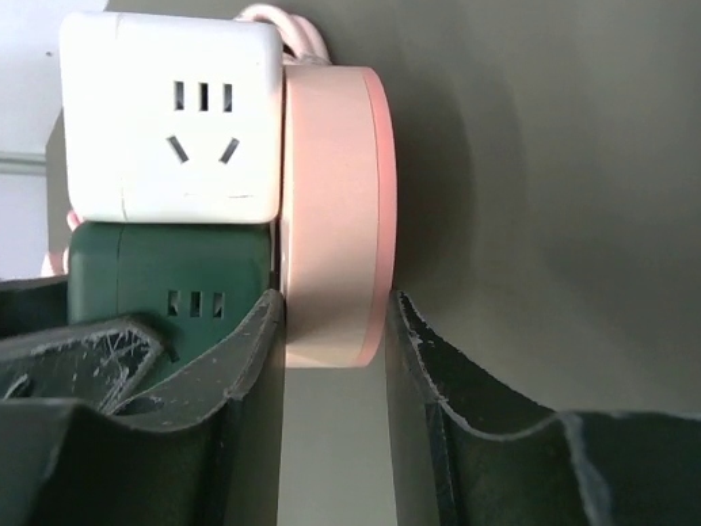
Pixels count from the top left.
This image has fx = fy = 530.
Suppose the photo is turned upside down. Does the pink round socket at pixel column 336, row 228 end up nearer the bottom than the plug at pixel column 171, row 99?
=> no
Sweeping the pink round socket away from the plug means moving it which way in the image, left or right?
=> right
If the robot shifts sideways to the camera's right, does it go away from or toward the plug?
=> away from
Measuring distance in pixels from the image's bottom edge, which of the plug or the pink round socket is closer?
=> the pink round socket
